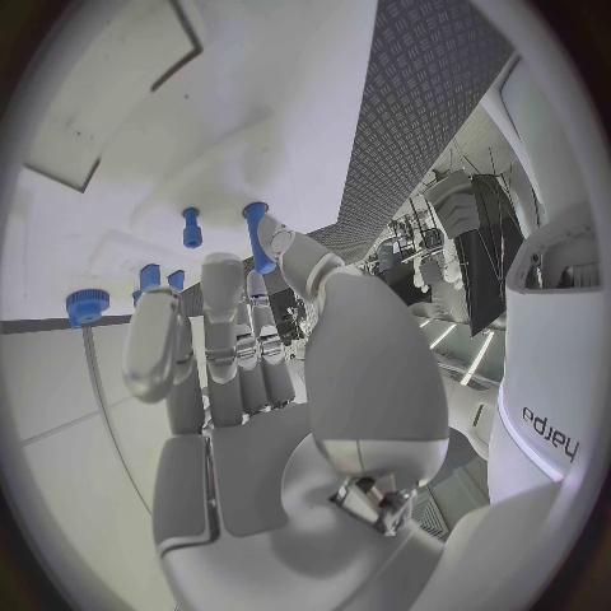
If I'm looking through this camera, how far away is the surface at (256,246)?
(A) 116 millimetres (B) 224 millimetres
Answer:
(A)
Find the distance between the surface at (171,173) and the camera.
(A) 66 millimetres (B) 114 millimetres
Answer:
(A)
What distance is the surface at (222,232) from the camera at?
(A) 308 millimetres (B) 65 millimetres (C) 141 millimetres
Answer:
(C)
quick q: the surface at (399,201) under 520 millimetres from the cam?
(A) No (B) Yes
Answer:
(B)
